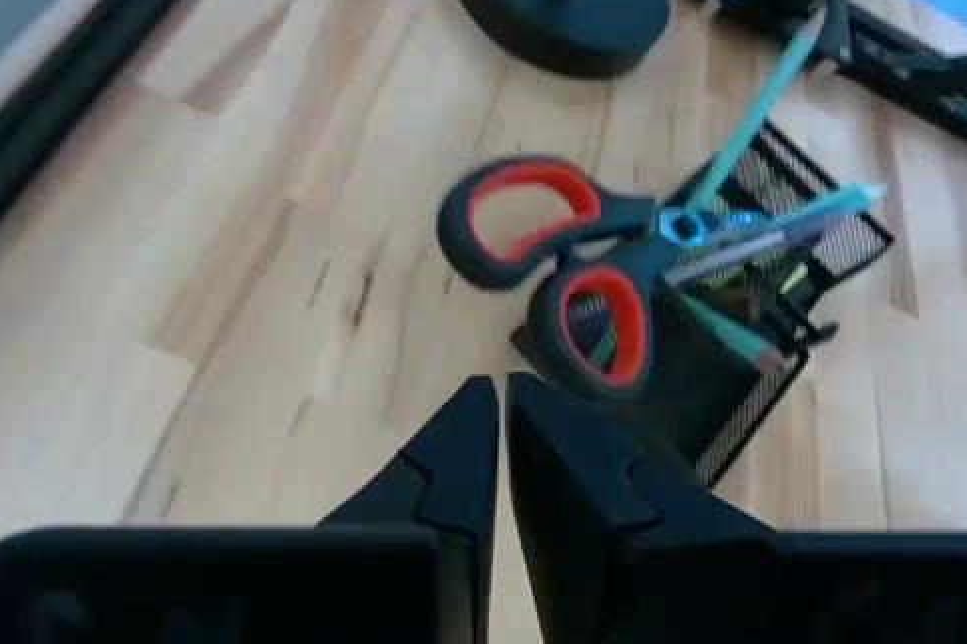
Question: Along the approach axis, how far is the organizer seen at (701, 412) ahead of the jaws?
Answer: Approx. 16.5 centimeters

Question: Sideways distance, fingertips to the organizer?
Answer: Right by 10.7 centimeters

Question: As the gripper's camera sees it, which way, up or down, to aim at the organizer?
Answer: Down

